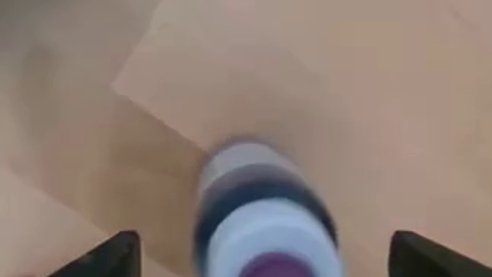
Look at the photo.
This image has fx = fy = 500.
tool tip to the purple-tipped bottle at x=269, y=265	0.011 m
